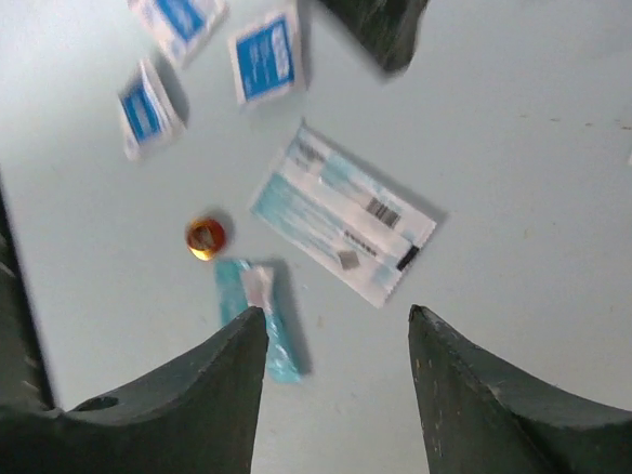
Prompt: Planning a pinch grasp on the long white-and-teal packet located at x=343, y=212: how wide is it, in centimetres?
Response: 5.8 centimetres.

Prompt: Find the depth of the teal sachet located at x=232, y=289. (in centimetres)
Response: 29.8 centimetres.

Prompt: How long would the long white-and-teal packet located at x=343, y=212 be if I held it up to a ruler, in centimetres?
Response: 10.0 centimetres.

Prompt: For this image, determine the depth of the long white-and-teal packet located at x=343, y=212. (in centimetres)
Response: 26.9 centimetres.

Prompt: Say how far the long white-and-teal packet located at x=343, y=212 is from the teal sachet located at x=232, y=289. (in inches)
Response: 3.5 inches.

